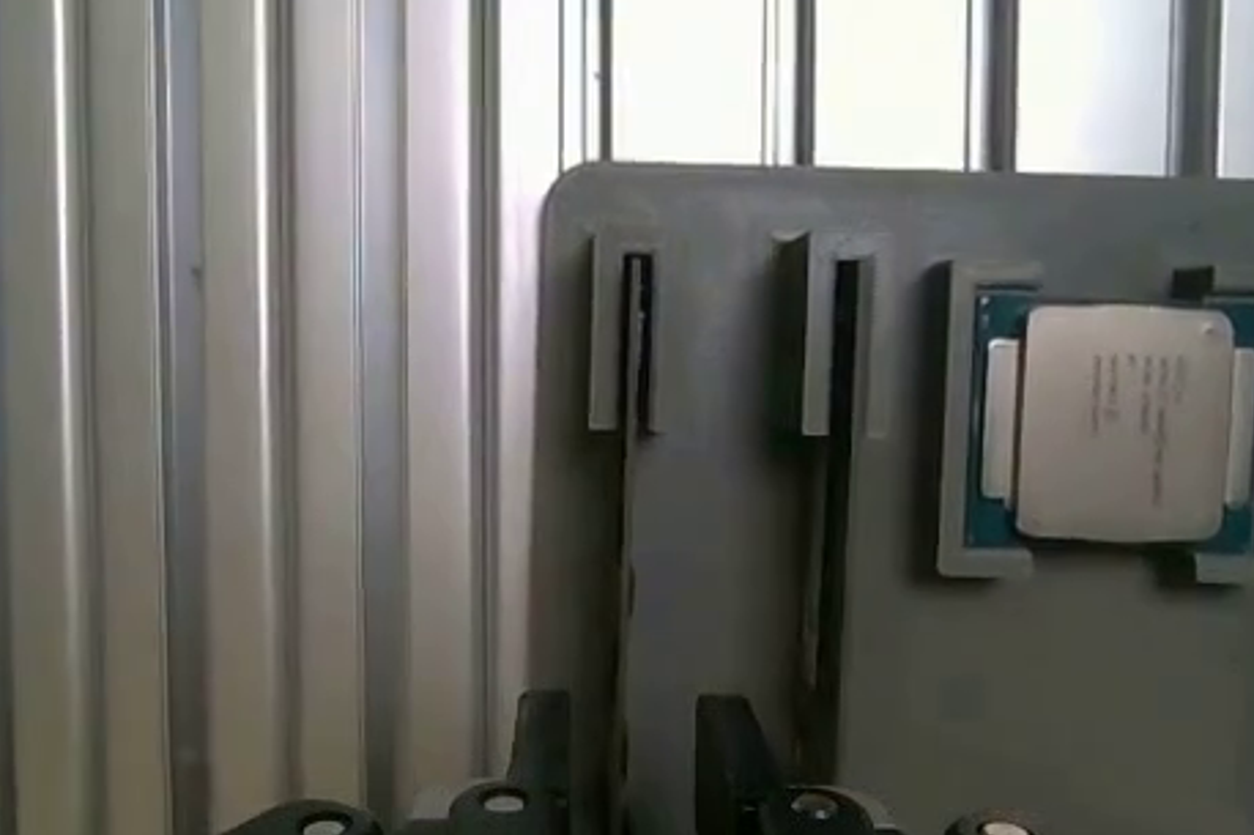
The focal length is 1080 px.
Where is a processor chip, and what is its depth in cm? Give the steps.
Location: (1126, 384)
Opposite edges: (1118, 543), (1130, 305)
Apparent size = sqrt((1130 - 1118)^2 + (543 - 305)^2) = 238 px
Physical size: about 4.2 cm
Distance from the camera = focal length * physical size / apparent size = 1080 * 4.2 / 238 = 19.1 cm
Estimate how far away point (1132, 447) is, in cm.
19.0
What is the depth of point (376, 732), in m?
0.217
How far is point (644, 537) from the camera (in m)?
0.207
